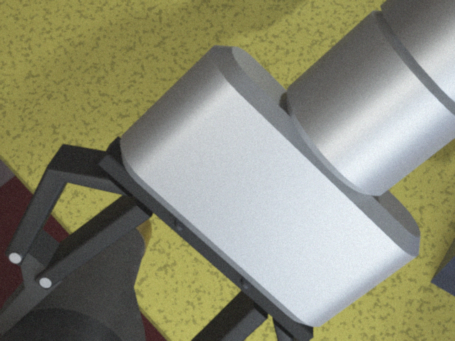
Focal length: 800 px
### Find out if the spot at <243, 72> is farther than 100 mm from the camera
yes

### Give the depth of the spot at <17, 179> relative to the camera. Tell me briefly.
Roughly 1602 mm.

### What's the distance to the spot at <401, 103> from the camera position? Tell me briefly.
I'd estimate 245 mm.

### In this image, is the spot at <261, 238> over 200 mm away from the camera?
yes

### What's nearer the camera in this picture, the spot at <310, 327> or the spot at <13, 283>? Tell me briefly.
The spot at <310, 327>.

